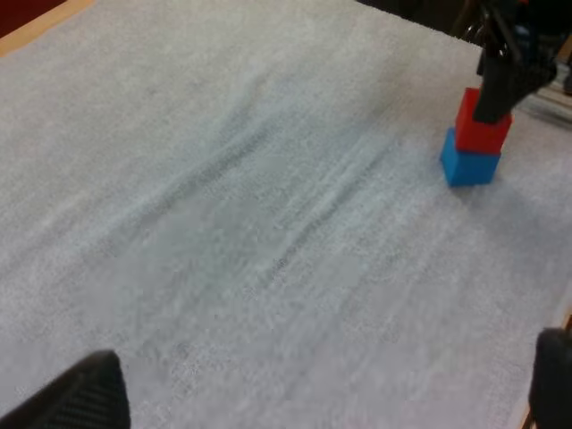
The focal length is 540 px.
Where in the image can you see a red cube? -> column 482, row 125
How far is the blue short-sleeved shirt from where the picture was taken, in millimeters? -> I don't see any blue short-sleeved shirt in this image.
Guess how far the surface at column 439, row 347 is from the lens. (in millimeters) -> 401 millimeters.
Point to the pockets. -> I don't see any pockets in this image.
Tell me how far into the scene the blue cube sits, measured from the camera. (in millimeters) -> 480 millimeters.
